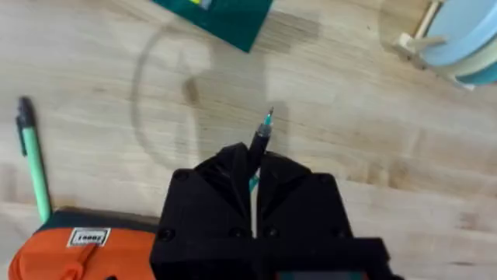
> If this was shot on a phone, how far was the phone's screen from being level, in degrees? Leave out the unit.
16
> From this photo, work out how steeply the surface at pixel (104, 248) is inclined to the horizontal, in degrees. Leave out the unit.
74
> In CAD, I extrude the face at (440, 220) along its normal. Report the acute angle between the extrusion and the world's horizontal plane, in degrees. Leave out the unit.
90
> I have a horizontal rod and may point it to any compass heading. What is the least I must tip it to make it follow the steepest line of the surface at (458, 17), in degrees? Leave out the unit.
80
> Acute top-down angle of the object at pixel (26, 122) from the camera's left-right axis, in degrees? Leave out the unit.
89
